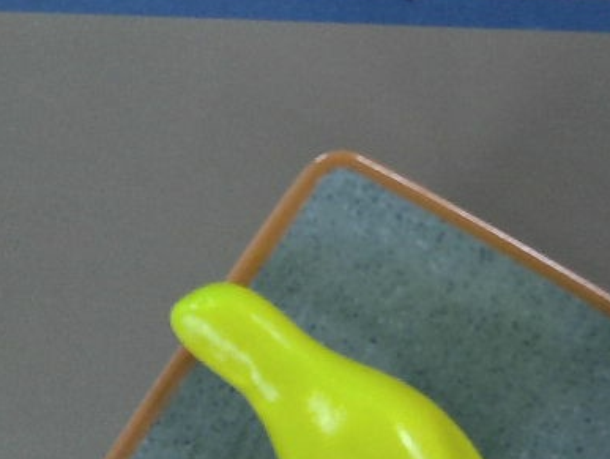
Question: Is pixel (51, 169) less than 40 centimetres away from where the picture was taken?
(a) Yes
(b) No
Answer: (a)

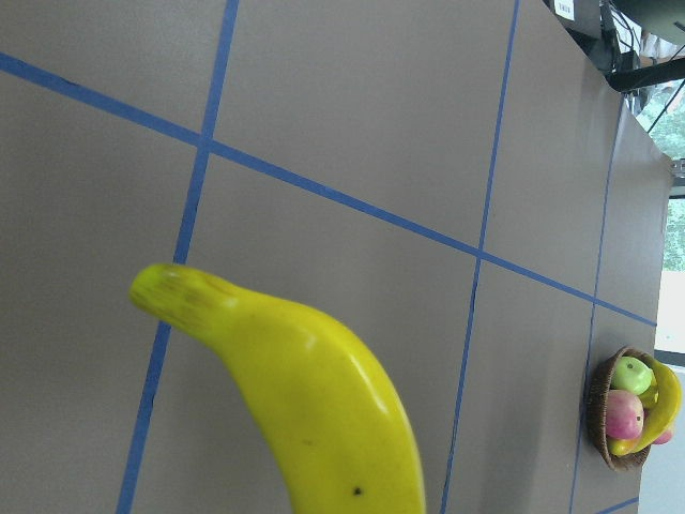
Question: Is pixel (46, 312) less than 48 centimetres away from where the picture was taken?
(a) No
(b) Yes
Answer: (b)

